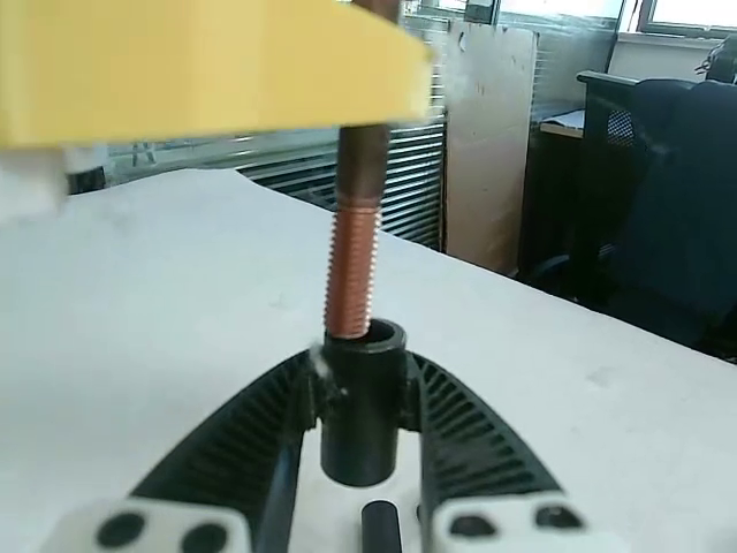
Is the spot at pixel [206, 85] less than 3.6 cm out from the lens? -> no
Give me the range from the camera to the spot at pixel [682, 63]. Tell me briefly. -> The spot at pixel [682, 63] sits about 230.4 cm away.
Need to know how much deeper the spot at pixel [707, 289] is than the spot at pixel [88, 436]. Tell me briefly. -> Approximately 33.5 cm.
